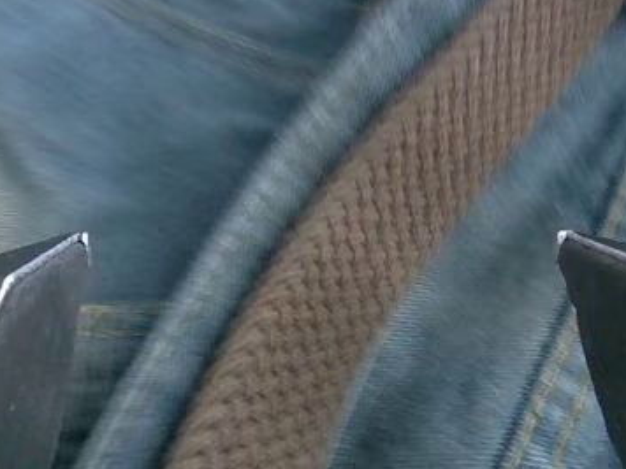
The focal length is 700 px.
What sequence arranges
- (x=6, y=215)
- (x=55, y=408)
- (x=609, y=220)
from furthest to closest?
(x=609, y=220) > (x=6, y=215) > (x=55, y=408)

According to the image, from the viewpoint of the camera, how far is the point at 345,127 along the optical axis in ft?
0.437

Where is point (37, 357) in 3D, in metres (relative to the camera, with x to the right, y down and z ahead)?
(-0.032, 0.014, 0.077)

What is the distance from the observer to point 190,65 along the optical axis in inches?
6.21

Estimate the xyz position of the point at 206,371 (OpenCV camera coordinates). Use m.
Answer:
(-0.017, 0.022, 0.109)

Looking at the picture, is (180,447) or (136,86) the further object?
(136,86)

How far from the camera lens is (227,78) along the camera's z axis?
0.158 meters

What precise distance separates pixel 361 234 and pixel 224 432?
0.041 meters

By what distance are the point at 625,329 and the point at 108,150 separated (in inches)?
3.97

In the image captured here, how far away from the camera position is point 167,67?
0.156 meters

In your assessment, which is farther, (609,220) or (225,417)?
(609,220)

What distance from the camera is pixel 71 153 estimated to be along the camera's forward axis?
0.453 feet

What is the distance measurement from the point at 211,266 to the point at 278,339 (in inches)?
0.69

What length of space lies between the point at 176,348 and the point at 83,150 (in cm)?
5.3

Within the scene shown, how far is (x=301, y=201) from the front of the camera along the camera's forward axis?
0.415 feet

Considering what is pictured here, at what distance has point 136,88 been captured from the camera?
0.490 ft

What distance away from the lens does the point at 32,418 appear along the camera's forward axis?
0.076 m

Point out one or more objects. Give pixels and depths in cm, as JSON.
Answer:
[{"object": "belt", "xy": [410, 197], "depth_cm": 12.9}]
